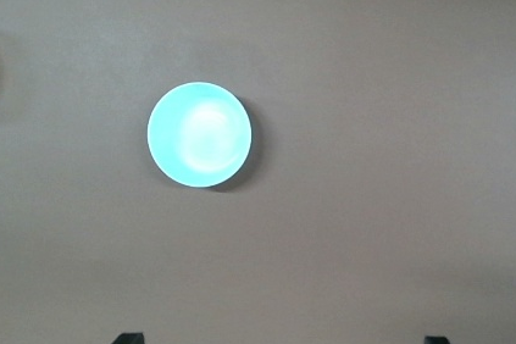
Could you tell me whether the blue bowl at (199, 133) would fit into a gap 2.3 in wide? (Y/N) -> N
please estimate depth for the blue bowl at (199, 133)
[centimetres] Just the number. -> 57.5
